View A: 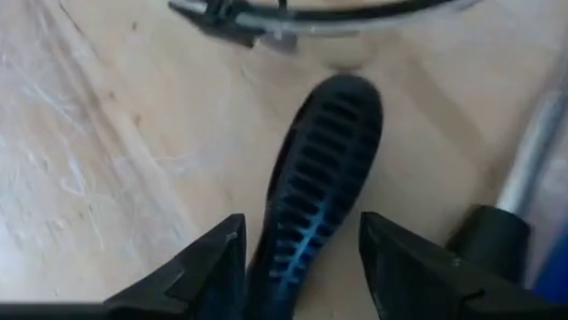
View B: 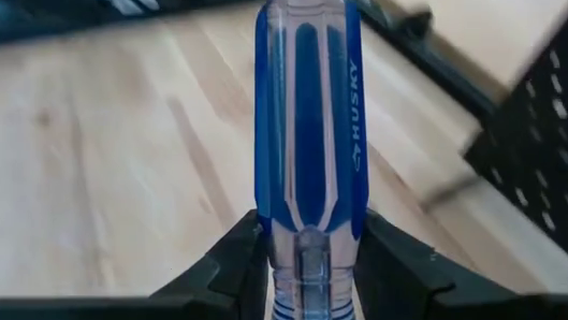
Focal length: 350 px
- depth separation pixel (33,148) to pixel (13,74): 7 centimeters.
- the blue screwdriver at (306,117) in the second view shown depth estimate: 8 centimeters.
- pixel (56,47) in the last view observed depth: 42 centimeters.
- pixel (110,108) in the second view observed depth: 36 centimeters.
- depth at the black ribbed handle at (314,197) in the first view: 10 centimeters.
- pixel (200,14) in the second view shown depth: 51 centimeters.
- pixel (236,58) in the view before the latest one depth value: 14 centimeters.
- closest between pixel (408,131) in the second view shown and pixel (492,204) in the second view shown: Pixel (492,204) in the second view shown.
